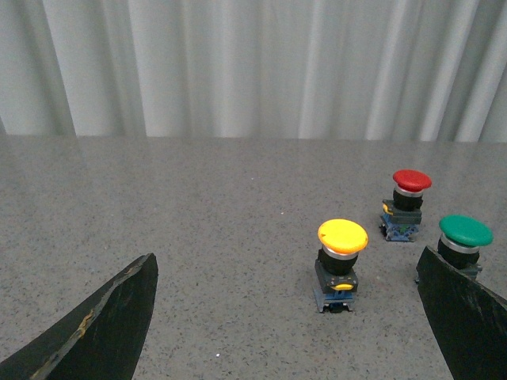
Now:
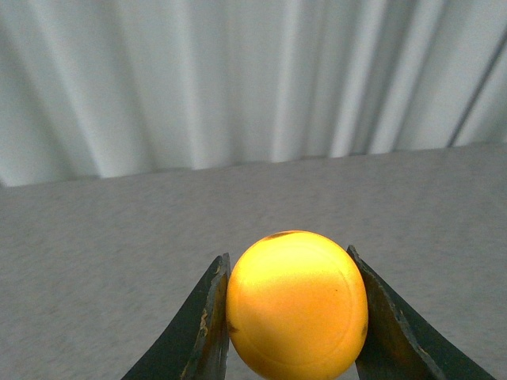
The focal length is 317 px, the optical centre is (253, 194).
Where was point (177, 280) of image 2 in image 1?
[298, 189]
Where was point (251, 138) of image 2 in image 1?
[350, 116]
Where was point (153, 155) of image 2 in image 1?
[266, 125]
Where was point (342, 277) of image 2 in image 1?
moved
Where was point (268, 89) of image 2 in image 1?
[371, 72]
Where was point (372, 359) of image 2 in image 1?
on the gripper
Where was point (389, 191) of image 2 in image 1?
[480, 161]
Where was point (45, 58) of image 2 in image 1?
[211, 32]
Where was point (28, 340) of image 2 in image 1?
[185, 206]
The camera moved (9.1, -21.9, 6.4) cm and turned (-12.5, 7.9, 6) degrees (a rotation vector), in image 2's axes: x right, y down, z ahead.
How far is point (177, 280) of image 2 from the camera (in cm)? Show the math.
Match in image 1: (298, 189)
Lens distortion: small
Corrected for the turn = (298, 189) rotated by (12.5, -7.9, -6) degrees = (250, 116)
Parallax in y = 116 − 280 = -164 px
Pixels from centre = 116 − 194 = -78 px
Depth = (focal length × move down − pixels from centre × move ahead) / parallax = (317 × (-21.9) − (-78) × 6.4) / (-164) = (-6942.3 − (-499.2)) / (-164) = -6443.1 / (-164) = 39.3 cm
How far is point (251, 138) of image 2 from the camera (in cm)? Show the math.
Match in image 1: (350, 116)
Lens distortion: small
Corrected for the turn = (350, 116) rotated by (12.5, -7.9, -6) degrees = (297, 33)
Parallax in y = 33 − 138 = -105 px
Pixels from centre = 33 − 194 = -161 px
Depth = (focal length × move down − pixels from centre × move ahead) / parallax = (317 × (-21.9) − (-161) × 6.4) / (-105) = (-6942.3 − (-1030.4)) / (-105) = -5911.9 / (-105) = 56.3 cm
